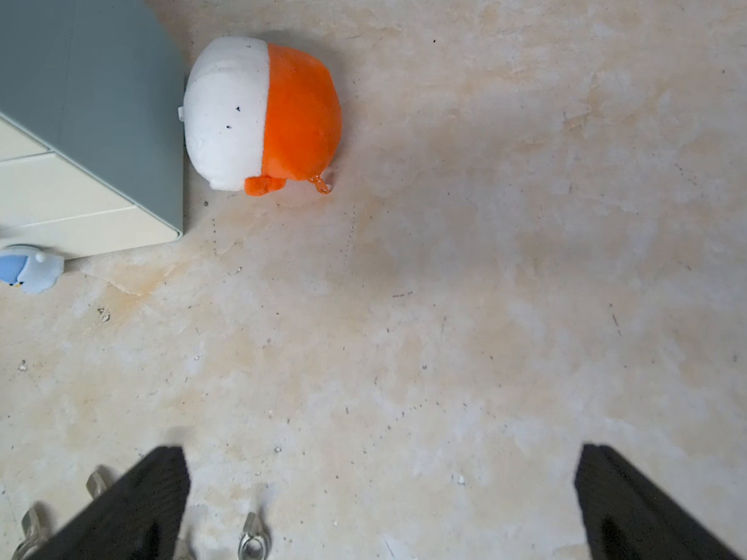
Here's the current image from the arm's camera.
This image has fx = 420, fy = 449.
Query: please estimate depth for the orange-white plush @ <262, 116>
Report lengths in millimetres.
Result: 233 mm
Query: Quick check: width of the orange-white plush @ <262, 116>, in millimetres?
Result: 92 mm
